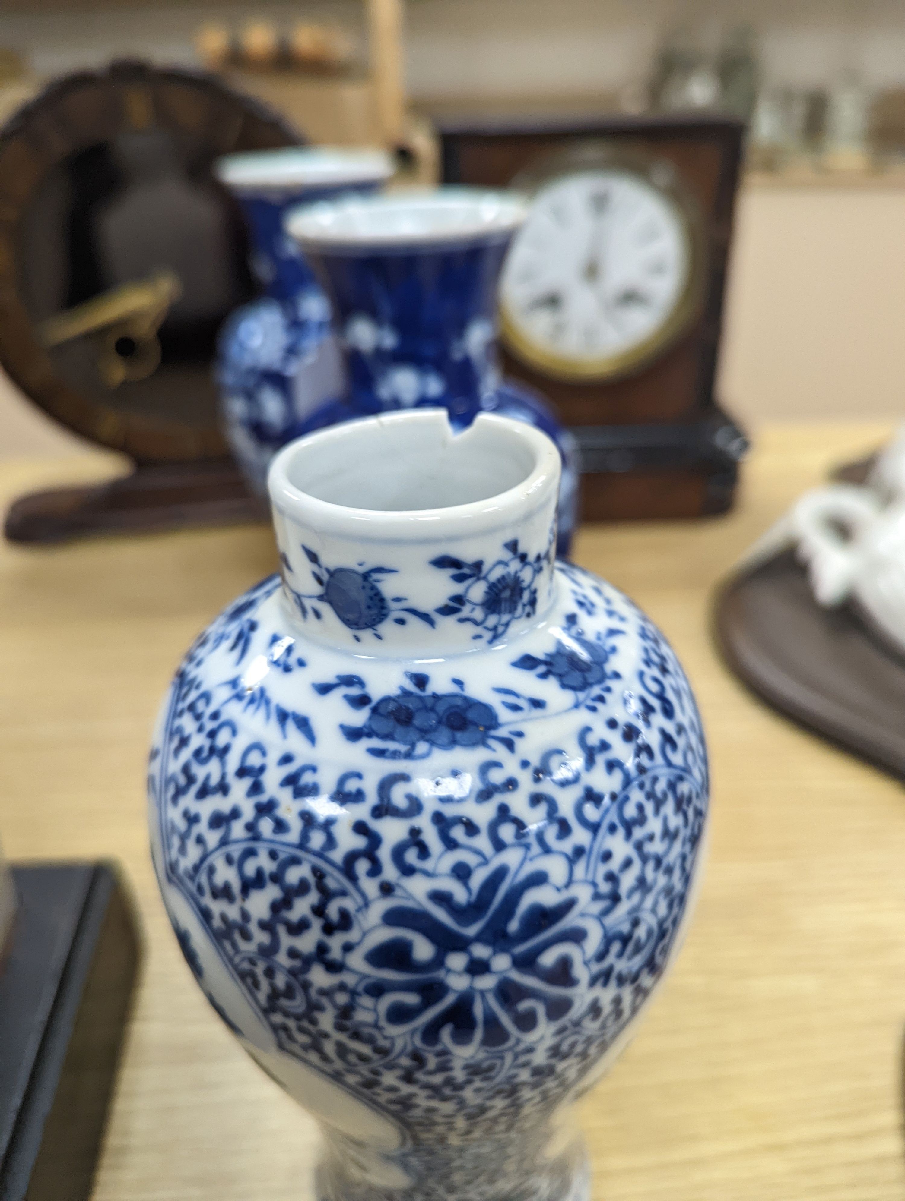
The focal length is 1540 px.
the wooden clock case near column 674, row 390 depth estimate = 36.8 inches
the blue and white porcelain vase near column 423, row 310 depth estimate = 26.8 inches
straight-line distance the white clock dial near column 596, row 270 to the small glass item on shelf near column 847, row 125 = 30.5 inches
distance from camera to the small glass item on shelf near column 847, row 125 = 60.8 inches
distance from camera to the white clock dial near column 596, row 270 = 35.3 inches
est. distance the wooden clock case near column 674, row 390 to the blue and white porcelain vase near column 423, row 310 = 11.6 inches
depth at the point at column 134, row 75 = 33.8 inches
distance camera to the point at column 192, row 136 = 34.8 inches
